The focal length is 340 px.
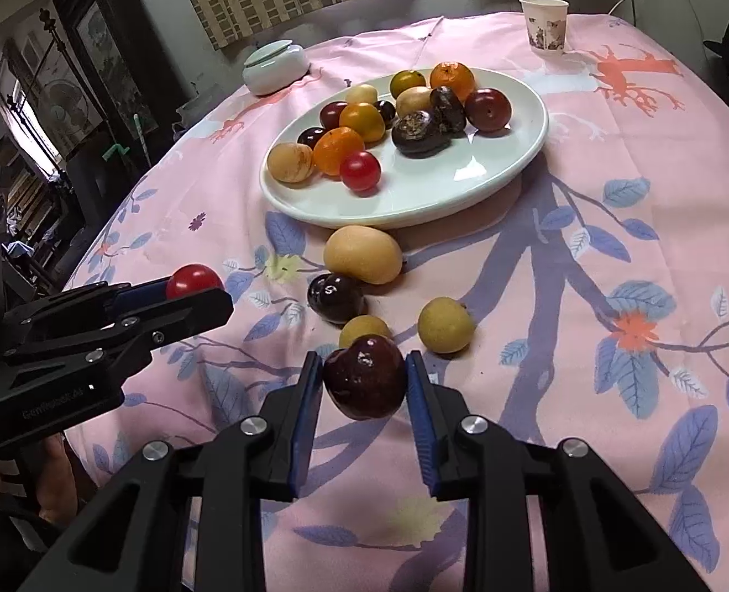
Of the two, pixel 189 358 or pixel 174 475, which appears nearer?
pixel 174 475

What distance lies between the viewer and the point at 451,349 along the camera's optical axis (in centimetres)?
16.0

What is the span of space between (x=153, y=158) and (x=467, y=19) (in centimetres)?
170.9

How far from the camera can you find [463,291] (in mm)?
187

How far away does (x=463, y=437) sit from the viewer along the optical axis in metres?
0.076

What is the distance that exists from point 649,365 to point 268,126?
513 mm

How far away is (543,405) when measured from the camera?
0.135 meters

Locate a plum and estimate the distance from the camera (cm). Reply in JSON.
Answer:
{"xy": [366, 376], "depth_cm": 11.0}

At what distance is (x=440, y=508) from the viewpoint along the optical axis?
4.94 inches

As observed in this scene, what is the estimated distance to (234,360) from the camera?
0.208 m

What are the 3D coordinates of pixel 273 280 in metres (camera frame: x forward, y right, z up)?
(0.239, -0.066, 0.011)

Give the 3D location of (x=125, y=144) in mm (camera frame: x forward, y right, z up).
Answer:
(1459, -1389, 848)

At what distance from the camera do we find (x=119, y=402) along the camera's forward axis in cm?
8.8

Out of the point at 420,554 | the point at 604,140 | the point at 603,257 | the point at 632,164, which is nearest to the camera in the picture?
the point at 420,554

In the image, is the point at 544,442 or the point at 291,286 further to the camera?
the point at 291,286

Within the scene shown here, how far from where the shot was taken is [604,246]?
0.166 m

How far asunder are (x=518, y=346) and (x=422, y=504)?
0.088 meters

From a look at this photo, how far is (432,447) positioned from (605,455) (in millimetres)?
98
